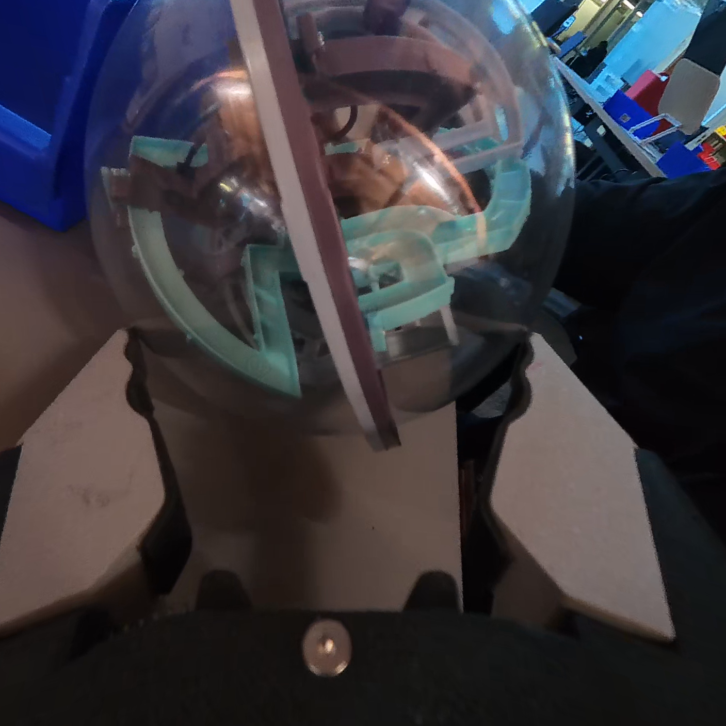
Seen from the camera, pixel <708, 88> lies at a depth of 1951mm.
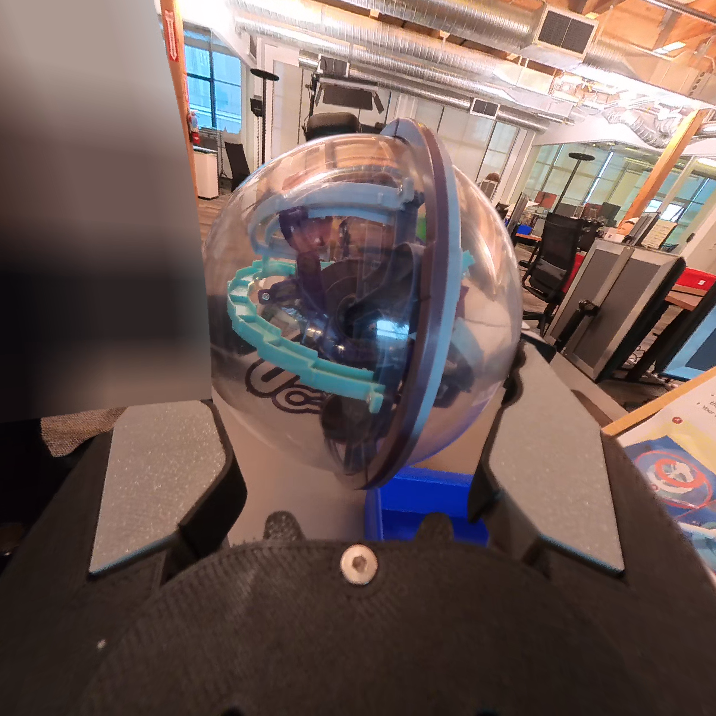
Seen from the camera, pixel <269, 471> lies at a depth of 324mm.
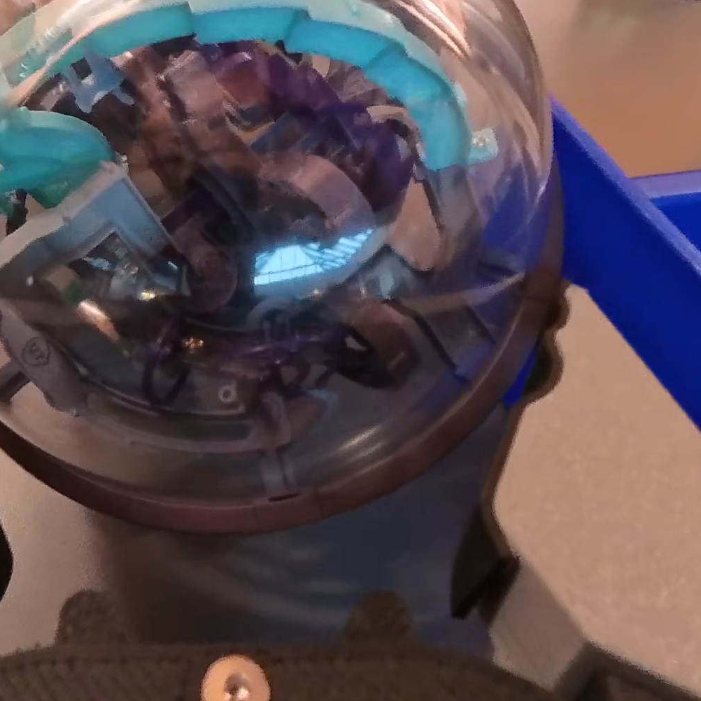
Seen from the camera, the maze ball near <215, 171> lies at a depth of 93mm.
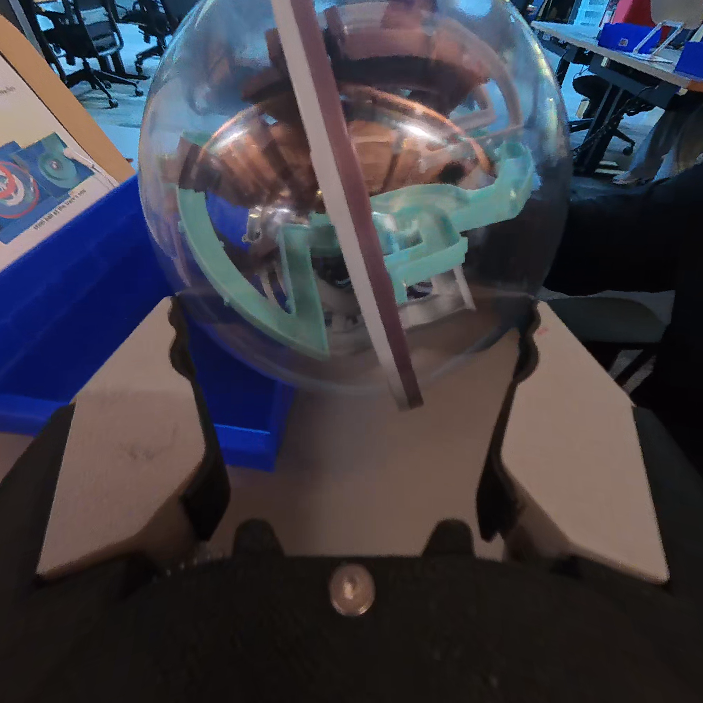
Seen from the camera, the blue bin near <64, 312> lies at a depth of 310mm.
